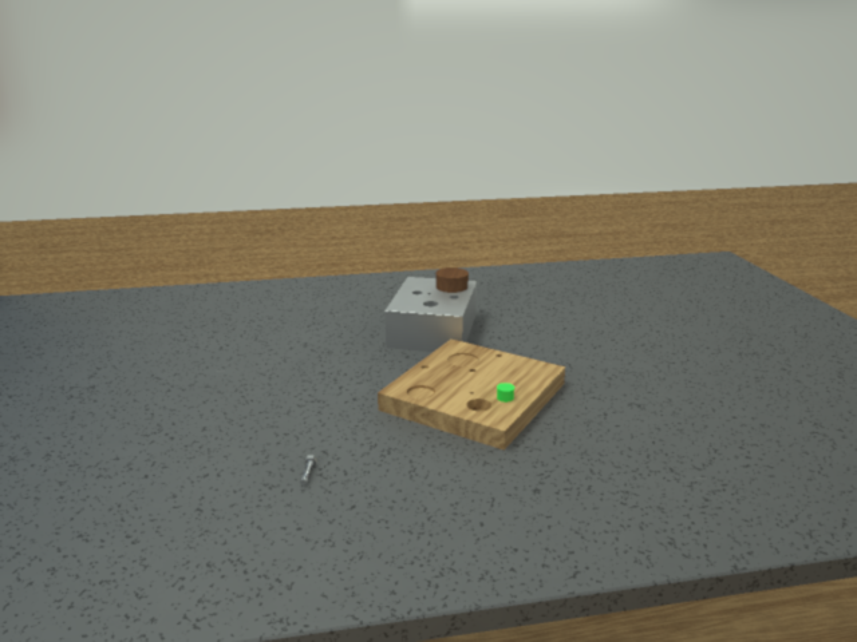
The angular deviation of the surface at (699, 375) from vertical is 90°.
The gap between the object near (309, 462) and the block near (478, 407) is 0.137 meters.
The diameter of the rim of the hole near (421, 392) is 0.037 meters.
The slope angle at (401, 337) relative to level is 90°.
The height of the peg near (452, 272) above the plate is 0.025 meters.
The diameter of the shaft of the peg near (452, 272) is 0.054 meters.
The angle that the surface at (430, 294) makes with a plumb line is 88°.
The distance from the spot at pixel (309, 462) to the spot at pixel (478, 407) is 0.230 meters.
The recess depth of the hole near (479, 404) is 0.016 meters.
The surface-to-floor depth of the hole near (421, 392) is 0.004 meters.
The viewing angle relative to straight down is 67°.
